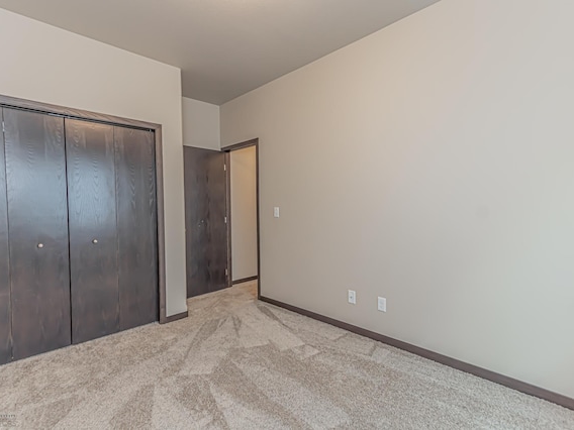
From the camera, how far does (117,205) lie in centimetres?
288

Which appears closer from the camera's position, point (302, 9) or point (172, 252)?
point (302, 9)

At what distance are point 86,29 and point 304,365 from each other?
10.6ft

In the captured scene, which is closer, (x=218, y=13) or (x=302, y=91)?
(x=218, y=13)

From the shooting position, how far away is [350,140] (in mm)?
2856

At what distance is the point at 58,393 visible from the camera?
6.42 ft

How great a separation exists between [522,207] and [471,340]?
99cm

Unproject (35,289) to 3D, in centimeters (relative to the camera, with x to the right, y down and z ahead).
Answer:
(-205, 61, 244)

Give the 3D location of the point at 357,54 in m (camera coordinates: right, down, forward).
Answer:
(0.64, -1.46, 2.77)

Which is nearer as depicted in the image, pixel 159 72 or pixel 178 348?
pixel 178 348

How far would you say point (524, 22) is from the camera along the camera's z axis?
74.8 inches

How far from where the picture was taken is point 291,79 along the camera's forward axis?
3.38 m

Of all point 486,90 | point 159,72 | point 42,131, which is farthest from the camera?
point 159,72

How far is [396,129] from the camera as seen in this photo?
8.30 feet

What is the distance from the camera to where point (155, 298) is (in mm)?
3170

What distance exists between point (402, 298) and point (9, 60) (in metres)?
3.60

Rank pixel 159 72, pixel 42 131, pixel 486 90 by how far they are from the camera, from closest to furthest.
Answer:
1. pixel 486 90
2. pixel 42 131
3. pixel 159 72

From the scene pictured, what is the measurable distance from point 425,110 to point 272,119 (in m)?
1.80

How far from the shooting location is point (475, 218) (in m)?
2.15

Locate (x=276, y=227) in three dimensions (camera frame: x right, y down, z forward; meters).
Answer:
(-0.13, 0.15, 3.66)

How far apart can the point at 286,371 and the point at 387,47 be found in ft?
8.84

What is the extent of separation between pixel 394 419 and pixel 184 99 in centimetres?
407

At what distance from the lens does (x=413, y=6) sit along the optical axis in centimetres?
229
